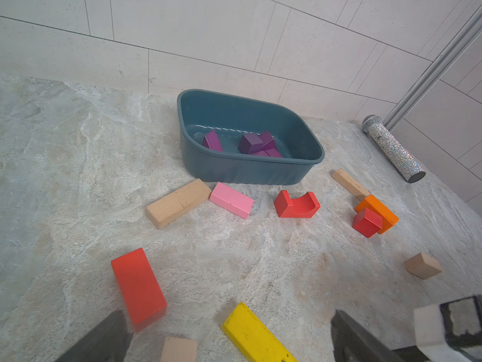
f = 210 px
### how far should the hand go to the side and up or down to be in front of the yellow wooden bar
[1] right by 3.0 cm, up by 13.0 cm
[2] left by 3.0 cm, down by 13.0 cm
[3] right by 3.0 cm, down by 13.0 cm
[4] left by 3.0 cm, up by 13.0 cm
[3] right by 3.0 cm, down by 13.0 cm

### Say whether the arm needs to shift left or right to align with the red wooden block.
[1] right
[2] left
[2] left

